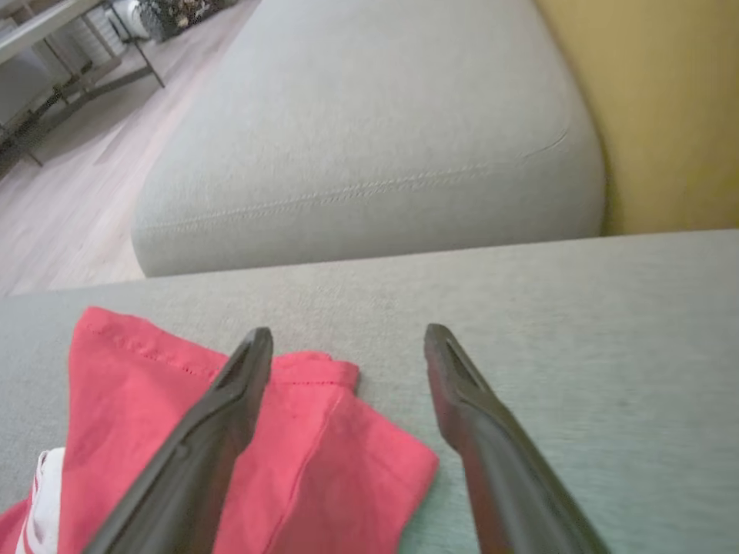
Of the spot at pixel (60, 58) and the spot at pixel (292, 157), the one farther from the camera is the spot at pixel (60, 58).
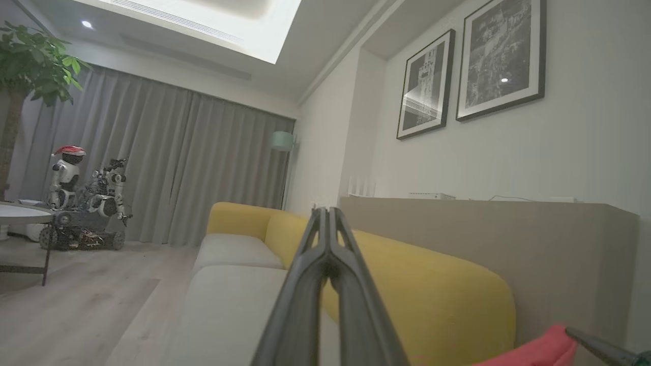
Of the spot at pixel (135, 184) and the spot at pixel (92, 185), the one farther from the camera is the spot at pixel (135, 184).
